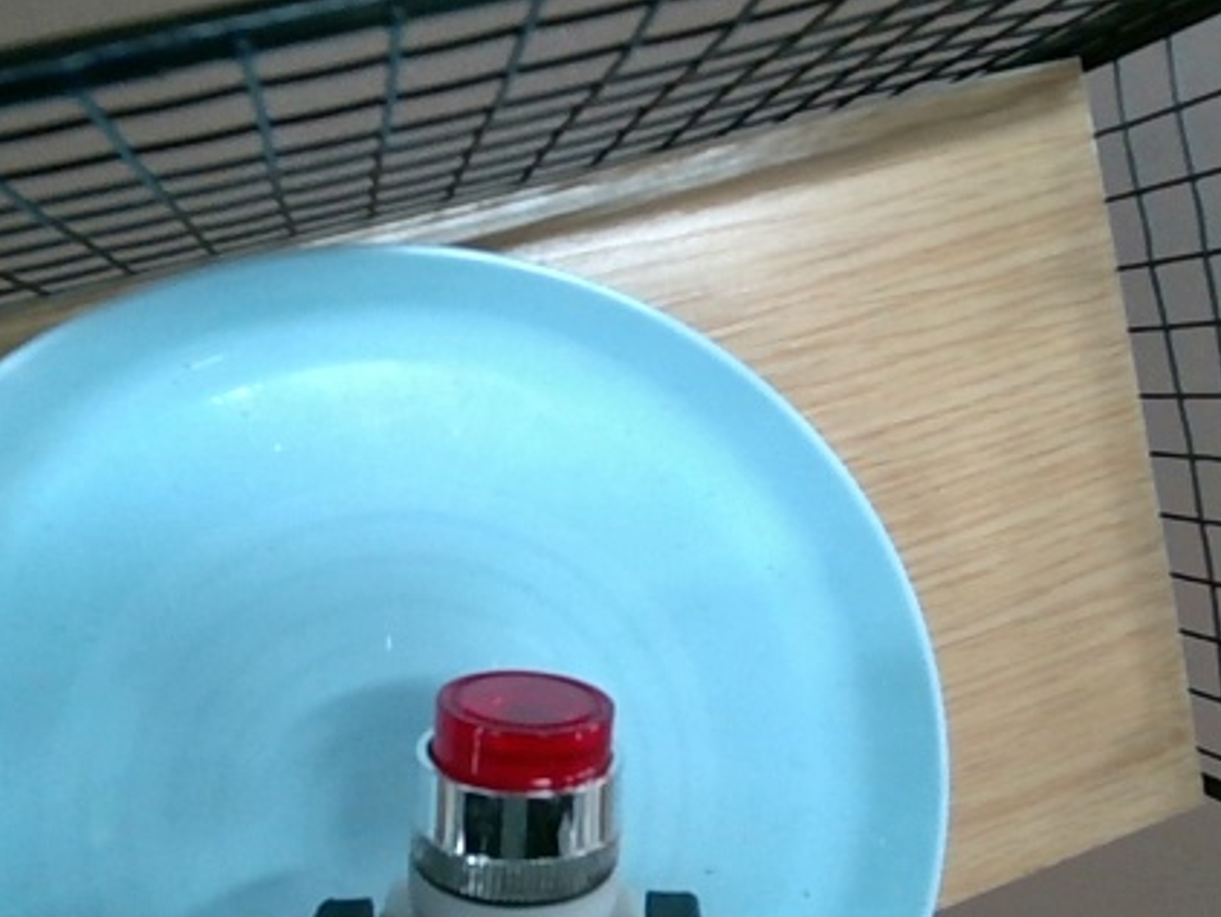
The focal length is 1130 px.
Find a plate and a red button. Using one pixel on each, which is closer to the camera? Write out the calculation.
Plate: at (102, 669), depth ≈ 19.3 cm
Red button: at (516, 733), depth ≈ 13.6 cm
Depths: 13.6 < 19.3
Answer: red button
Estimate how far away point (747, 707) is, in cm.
22.0
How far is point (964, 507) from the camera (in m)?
0.256
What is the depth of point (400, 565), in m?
0.203
